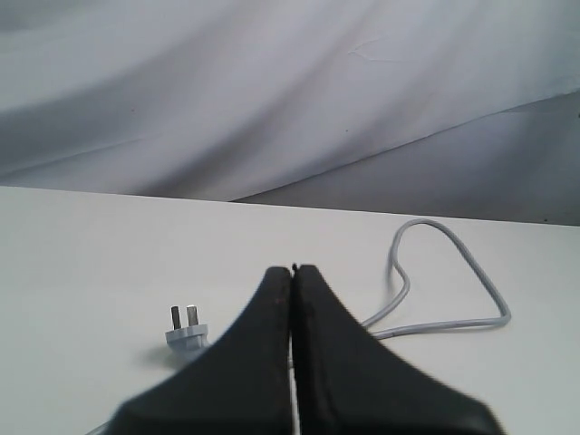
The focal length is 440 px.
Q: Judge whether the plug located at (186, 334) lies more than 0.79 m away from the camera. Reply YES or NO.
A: NO.
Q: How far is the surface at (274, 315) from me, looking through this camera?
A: Around 8.8 cm.
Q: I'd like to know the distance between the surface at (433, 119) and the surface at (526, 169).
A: Around 26.4 cm.
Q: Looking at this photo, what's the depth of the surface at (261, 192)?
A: Around 97.7 cm.
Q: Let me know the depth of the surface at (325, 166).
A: Around 96.5 cm.
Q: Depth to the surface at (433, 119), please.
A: Around 95.2 cm.
